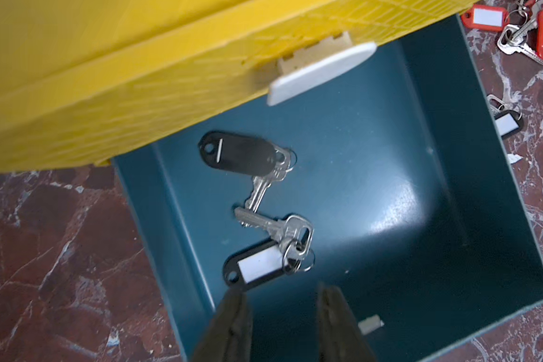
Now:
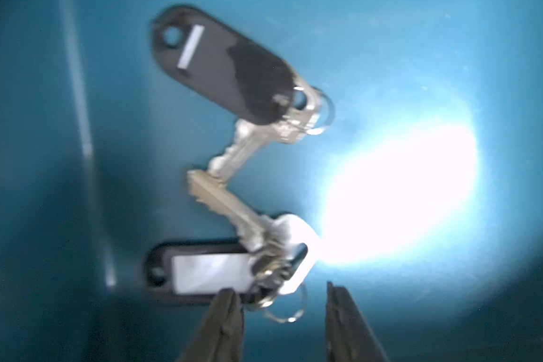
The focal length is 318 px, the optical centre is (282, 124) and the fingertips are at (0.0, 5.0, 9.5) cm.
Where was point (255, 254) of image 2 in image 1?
[280, 242]
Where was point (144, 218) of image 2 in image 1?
[215, 250]
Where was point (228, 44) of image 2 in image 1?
[238, 142]
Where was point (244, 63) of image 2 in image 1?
[248, 149]
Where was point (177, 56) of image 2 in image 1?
[214, 157]
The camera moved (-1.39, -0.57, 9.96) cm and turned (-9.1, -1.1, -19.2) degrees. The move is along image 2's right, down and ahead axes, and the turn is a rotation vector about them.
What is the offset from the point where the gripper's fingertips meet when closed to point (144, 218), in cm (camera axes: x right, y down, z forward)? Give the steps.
In image 1: (215, 250)
Lens distortion: small, but non-square pixels can throw off triangulation
Estimated depth: about 11.5 cm
Right of the camera: about -5.0 cm
Down from the camera: about 3.2 cm
From the fingertips = (right, down, depth) - fingertips = (-5.0, 3.2, 11.5) - (0.0, 5.0, 9.5) = (-5.0, -1.8, 2.0) cm
If I closed now, would that point be between the fingertips? no
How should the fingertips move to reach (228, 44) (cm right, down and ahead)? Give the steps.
In image 1: (238, 142)
Lens distortion: small, but non-square pixels can throw off triangulation
Estimated depth: about 10.6 cm
Right of the camera: about -1.8 cm
Down from the camera: about -2.5 cm
From the fingertips = (right, down, depth) - fingertips = (-1.8, -2.5, 10.6) - (0.0, 5.0, 9.5) = (-1.8, -7.5, 1.1) cm
If I closed now, would that point be between the fingertips? no
